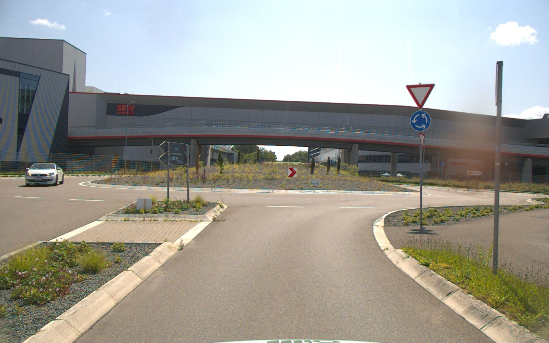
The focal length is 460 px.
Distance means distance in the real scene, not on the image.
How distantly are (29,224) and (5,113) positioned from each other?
5741 centimetres

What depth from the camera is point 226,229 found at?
1124cm

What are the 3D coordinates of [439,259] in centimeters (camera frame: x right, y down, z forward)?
(244, 132, 700)

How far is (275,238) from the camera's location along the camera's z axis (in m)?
9.87

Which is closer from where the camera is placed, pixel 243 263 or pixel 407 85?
pixel 243 263

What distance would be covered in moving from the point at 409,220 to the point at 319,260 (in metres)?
6.12

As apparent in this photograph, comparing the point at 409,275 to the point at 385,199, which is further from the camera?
the point at 385,199

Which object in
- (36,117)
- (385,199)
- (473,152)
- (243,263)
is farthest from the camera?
(473,152)

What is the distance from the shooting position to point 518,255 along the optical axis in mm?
8423

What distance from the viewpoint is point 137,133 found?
69.9 metres

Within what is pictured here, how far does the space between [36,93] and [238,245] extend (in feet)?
214

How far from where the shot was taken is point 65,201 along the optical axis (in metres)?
17.9

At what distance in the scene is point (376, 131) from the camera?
6959 cm

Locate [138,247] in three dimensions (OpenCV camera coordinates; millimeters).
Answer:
(-2436, 1309, 8011)

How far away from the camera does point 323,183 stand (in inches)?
1138

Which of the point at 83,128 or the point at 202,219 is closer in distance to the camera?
the point at 202,219

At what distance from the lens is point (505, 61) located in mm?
6334

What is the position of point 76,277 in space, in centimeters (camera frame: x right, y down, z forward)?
(-249, 128, 569)

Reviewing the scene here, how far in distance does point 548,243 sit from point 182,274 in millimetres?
7721

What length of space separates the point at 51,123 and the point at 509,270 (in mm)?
70091

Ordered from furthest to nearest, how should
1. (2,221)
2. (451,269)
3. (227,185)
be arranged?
(227,185), (2,221), (451,269)

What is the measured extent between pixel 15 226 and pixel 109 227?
2285 millimetres

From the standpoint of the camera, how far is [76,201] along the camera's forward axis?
59.2 ft
